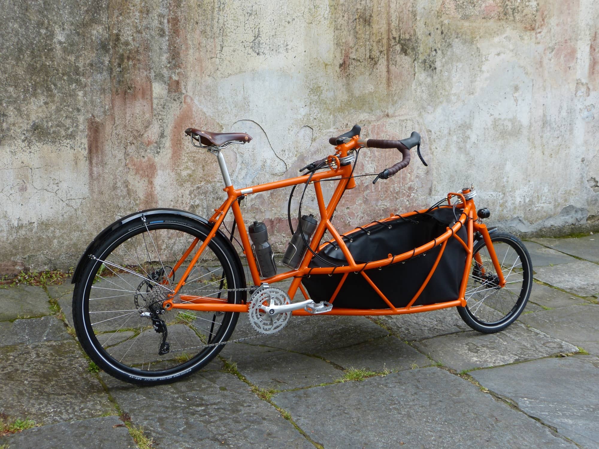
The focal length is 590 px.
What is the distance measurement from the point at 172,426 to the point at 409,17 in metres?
3.81

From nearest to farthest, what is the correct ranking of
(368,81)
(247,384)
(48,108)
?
(247,384), (48,108), (368,81)

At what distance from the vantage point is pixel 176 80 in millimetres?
4406

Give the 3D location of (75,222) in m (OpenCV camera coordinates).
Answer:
(-1.66, -0.01, 4.36)

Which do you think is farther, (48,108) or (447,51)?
(447,51)

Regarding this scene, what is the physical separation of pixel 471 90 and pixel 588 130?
1314mm

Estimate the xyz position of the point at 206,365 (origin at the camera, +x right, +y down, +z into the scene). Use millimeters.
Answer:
(-491, 746, 3111)

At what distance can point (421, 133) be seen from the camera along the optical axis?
515 centimetres

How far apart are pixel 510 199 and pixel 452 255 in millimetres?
2544

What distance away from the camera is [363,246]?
10.8 feet

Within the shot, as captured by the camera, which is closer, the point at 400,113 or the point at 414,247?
the point at 414,247

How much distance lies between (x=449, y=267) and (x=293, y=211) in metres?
1.86

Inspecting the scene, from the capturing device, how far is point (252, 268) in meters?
3.01

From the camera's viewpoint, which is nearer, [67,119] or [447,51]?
[67,119]

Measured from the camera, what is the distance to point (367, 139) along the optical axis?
302cm

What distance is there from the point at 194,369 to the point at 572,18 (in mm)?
4655

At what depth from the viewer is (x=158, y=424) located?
2.52 metres

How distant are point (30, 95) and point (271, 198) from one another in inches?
75.4

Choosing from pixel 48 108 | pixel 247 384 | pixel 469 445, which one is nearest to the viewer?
pixel 469 445

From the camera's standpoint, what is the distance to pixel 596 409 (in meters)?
2.74

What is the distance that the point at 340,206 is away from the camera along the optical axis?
504cm

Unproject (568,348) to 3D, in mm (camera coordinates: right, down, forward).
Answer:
(1572, 723, 3432)

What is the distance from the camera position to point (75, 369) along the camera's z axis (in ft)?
9.89
